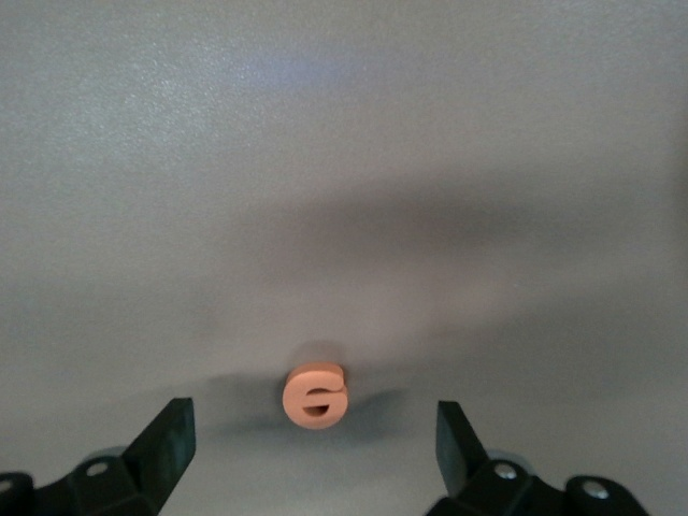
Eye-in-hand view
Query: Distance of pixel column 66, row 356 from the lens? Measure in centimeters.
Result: Somewhere near 16.5 centimeters.
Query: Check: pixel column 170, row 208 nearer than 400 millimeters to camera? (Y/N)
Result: Y
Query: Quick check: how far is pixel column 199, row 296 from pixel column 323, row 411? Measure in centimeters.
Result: Estimated: 6.6 centimeters.
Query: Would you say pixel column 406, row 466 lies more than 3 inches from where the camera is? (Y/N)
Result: Y
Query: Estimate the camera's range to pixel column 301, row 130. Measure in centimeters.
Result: 14.6 centimeters or so.
